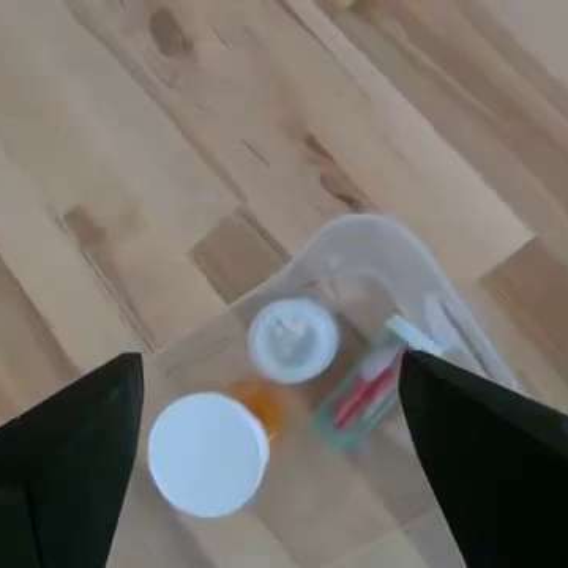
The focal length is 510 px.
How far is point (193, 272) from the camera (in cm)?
26.6
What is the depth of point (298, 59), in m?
0.258
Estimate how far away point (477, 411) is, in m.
0.077
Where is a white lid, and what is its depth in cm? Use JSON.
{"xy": [207, 434], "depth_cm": 18.0}
